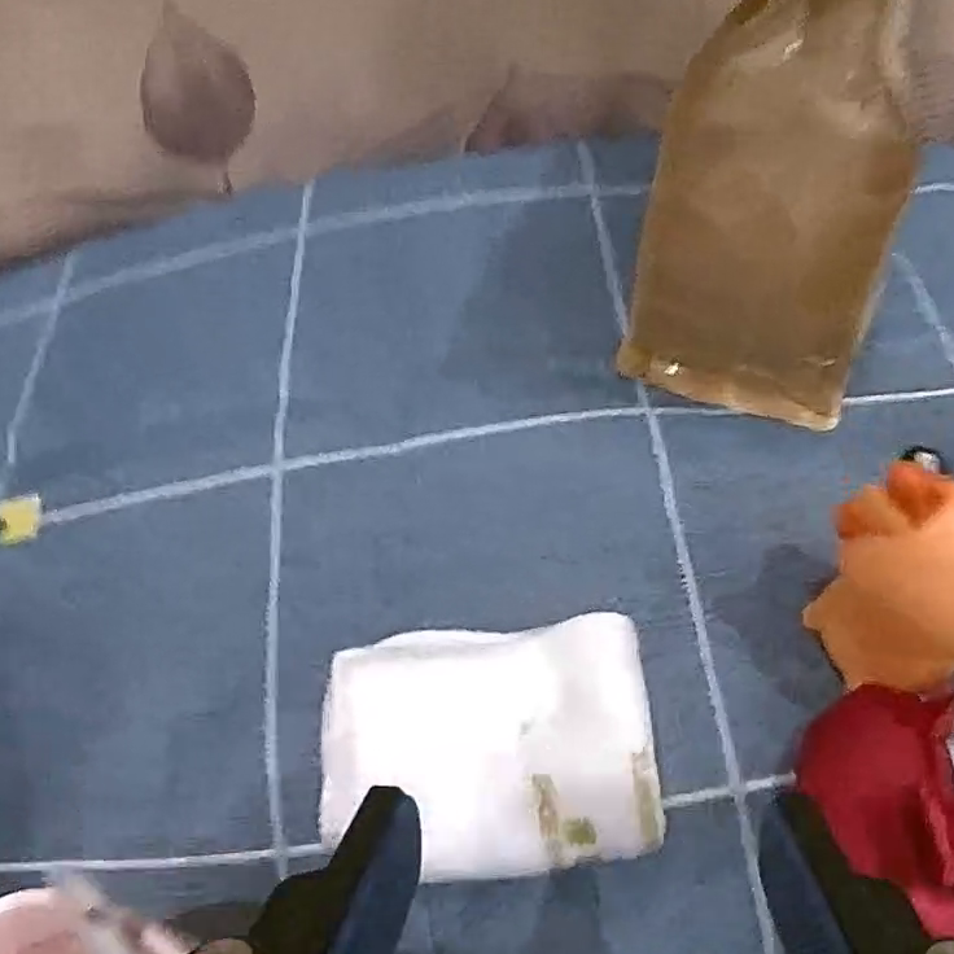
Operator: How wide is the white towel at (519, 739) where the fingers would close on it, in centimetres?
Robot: I'd say 7.8 centimeters.
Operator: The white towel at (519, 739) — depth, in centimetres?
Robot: That's 18.4 centimeters.
